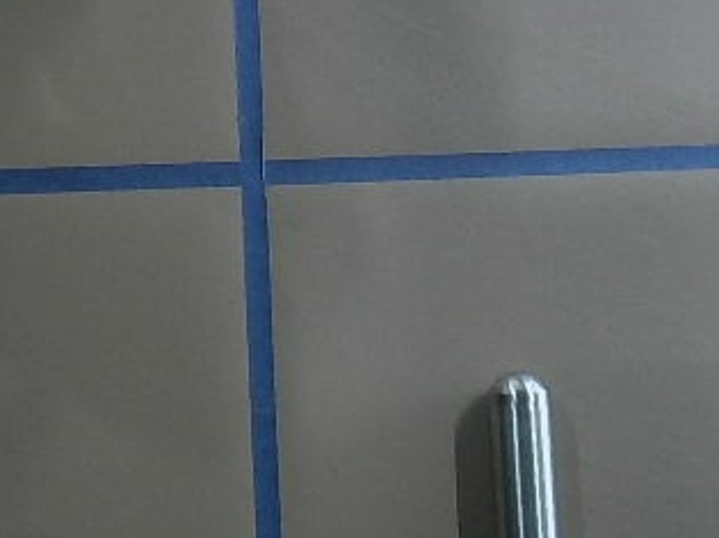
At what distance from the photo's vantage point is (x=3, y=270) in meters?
0.410

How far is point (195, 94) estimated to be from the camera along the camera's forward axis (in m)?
0.422

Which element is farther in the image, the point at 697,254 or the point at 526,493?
the point at 697,254

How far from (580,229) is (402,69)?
0.094 meters

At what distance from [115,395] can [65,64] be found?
12.9 centimetres

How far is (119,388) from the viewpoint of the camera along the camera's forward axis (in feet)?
1.333

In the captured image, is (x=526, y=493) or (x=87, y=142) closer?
(x=526, y=493)

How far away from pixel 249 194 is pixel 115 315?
0.070 metres

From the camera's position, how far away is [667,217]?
42.3cm

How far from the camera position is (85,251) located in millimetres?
412

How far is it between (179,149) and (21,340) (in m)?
0.095

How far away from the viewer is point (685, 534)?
0.408m

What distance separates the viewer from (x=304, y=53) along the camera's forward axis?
1.395 feet

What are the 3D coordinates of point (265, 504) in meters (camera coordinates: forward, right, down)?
(0.403, -0.036, 0.091)

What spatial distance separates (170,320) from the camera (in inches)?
16.16

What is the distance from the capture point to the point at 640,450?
1.351 feet

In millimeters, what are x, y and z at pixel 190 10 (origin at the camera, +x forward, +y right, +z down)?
(425, -66, -100)

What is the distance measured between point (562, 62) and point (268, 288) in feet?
0.482

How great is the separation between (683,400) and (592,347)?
42 millimetres

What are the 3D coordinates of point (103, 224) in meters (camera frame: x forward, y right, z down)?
(0.414, -0.098, -0.017)
